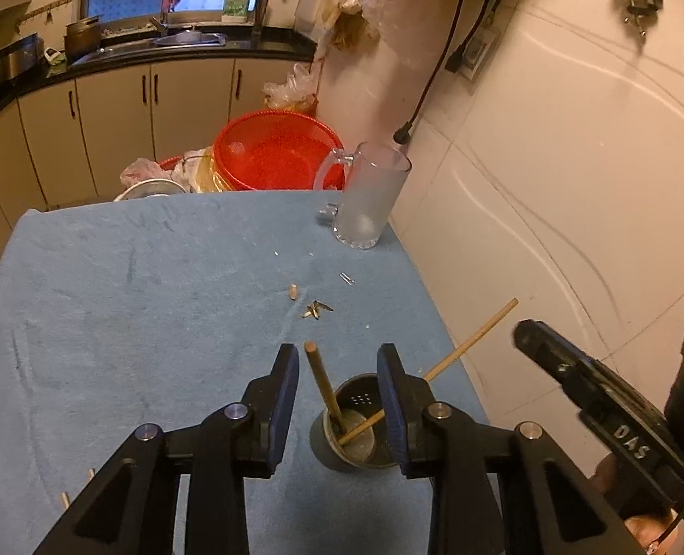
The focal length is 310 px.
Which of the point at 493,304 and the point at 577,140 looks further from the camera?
the point at 493,304

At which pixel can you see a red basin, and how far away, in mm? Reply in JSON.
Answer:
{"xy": [277, 151], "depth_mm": 835}

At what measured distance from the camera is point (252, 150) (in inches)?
32.20

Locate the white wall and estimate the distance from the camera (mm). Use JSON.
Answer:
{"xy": [590, 191], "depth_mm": 282}

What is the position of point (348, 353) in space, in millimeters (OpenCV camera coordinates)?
(8, 91, 359)

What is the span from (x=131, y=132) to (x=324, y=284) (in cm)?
129.1

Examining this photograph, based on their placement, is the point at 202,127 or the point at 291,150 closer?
the point at 291,150

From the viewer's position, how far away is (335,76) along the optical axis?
90.7cm

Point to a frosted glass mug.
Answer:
(371, 196)

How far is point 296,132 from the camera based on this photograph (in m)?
0.828

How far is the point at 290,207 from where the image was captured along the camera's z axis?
0.491 m

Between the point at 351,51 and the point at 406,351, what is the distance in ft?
2.990

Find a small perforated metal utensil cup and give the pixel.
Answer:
(363, 449)

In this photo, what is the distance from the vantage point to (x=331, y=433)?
20.9cm

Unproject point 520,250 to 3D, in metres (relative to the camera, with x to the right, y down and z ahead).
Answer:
(0.272, -0.040, 0.406)

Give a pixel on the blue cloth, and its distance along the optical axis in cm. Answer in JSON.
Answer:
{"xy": [143, 290], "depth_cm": 32.6}

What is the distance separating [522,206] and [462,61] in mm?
285

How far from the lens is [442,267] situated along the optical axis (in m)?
0.581

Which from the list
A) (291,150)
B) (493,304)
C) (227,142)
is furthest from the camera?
(291,150)

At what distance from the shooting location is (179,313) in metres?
0.325

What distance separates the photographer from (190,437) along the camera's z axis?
0.068 meters

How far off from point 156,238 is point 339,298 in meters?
0.277
